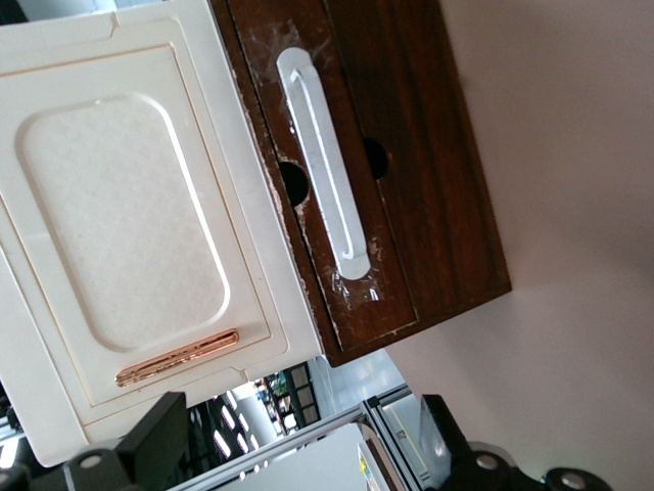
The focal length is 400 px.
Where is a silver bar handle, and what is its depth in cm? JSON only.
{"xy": [325, 173], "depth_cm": 34.1}
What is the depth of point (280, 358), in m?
0.370
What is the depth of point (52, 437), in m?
0.316
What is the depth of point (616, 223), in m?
0.282
